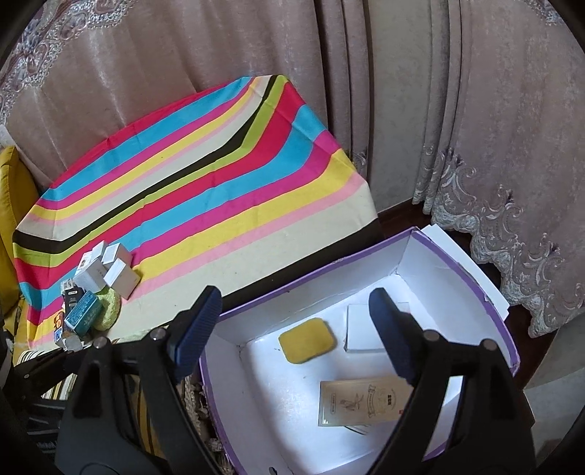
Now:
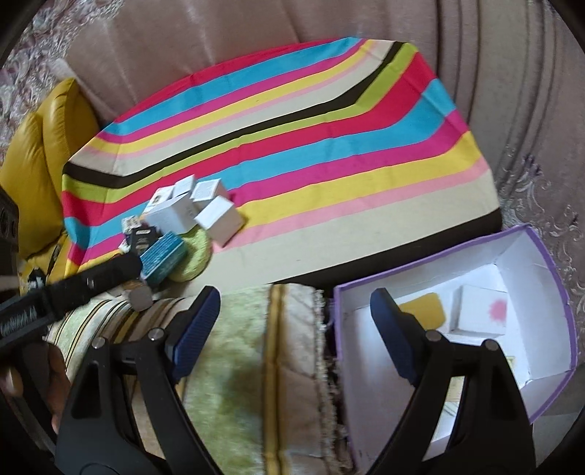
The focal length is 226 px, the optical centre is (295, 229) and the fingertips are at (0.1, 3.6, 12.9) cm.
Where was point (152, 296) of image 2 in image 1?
[81, 342]
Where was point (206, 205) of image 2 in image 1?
[110, 267]
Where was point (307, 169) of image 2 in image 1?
[189, 222]
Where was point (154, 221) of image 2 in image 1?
[79, 283]
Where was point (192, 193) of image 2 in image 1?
[103, 256]
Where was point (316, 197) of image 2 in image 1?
[190, 248]
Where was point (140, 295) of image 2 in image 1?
[73, 342]
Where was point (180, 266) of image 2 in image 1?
[99, 317]
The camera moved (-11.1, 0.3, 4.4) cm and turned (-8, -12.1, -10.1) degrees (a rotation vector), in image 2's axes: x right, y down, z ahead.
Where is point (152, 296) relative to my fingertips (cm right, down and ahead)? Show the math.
Match in image 1: (81, 342)
Lens distortion: too large to triangulate
Depth: about 19.2 cm
Right of the camera: about -14.8 cm
Down from the camera: about 6.9 cm
Offset = (right, down, depth) - fingertips = (-14.8, 6.9, 19.2) - (0.1, 3.6, 12.9) = (-14.9, 3.3, 6.3) cm
Would closing now pinch that exact spot? no
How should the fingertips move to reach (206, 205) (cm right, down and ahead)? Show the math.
Match in image 1: (110, 267)
Lens distortion: too large to triangulate
Depth: about 27.9 cm
Right of the camera: about -11.7 cm
Down from the camera: about -3.1 cm
Offset = (right, down, depth) - fingertips = (-11.7, -3.1, 27.9) - (0.1, 3.6, 12.9) = (-11.8, -6.7, 15.0) cm
Would closing now pinch that exact spot? no
